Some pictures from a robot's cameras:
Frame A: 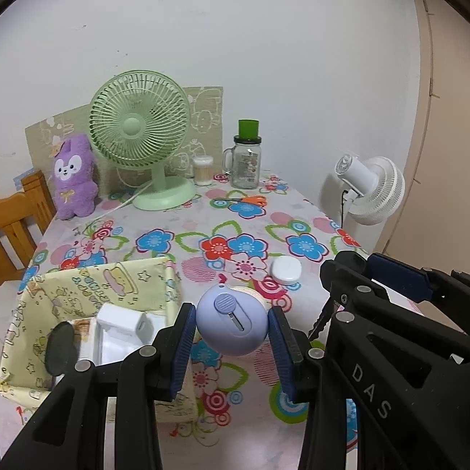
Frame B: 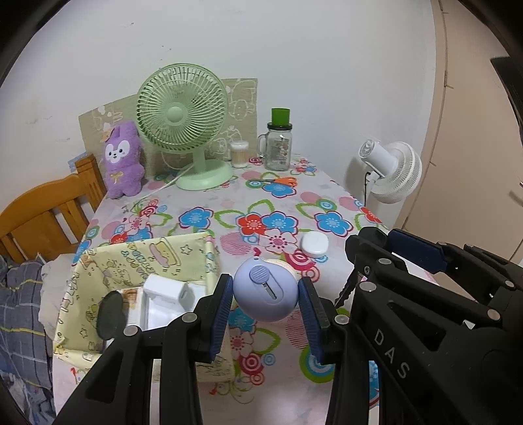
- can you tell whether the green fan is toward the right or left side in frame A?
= left
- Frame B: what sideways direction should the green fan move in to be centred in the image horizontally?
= right
